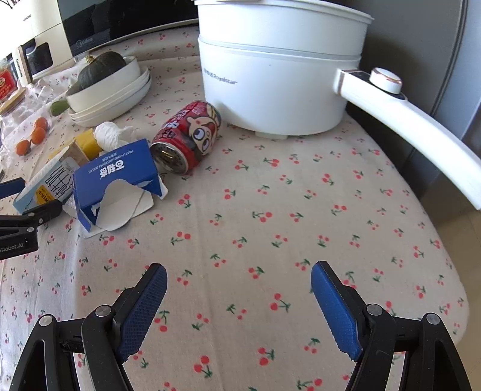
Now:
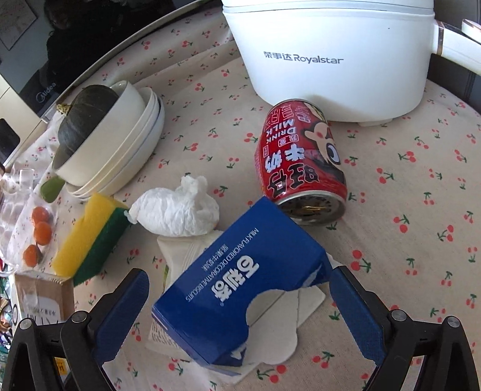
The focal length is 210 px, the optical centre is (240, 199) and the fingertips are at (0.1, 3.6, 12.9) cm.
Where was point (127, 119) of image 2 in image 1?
[122, 81]
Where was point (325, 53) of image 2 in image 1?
[228, 76]
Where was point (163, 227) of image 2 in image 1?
[103, 141]
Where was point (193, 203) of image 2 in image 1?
[119, 133]
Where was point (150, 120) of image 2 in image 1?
[135, 88]
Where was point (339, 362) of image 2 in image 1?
[139, 249]
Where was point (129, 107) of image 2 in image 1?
[127, 74]
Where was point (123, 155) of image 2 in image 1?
[109, 103]
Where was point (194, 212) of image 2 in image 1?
[118, 138]
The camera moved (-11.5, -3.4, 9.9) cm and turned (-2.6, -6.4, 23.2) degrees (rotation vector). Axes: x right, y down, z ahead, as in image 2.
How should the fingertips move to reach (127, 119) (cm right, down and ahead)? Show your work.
Match in image 1: (122, 81)
Lens distortion: too large to triangulate
Depth by eye ≈ 21.2 cm
Right of the camera ≈ -13.5 cm
Down from the camera ≈ -9.6 cm
From the fingertips = (right, down, depth) − fingertips = (-13.5, -9.6, 21.2) − (0.1, 3.6, 12.9) = (-13.6, -13.2, 8.3) cm
Between the fingers? no
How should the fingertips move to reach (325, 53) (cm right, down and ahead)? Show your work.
Match in image 1: (228, 76)
Lens distortion: too large to triangulate
Depth by eye ≈ 13.7 cm
Right of the camera ≈ 7.4 cm
Down from the camera ≈ -12.5 cm
From the fingertips = (right, down, depth) − fingertips = (7.4, -12.5, 13.7) − (0.1, 3.6, 12.9) = (7.3, -16.1, 0.8) cm
Between the fingers? no
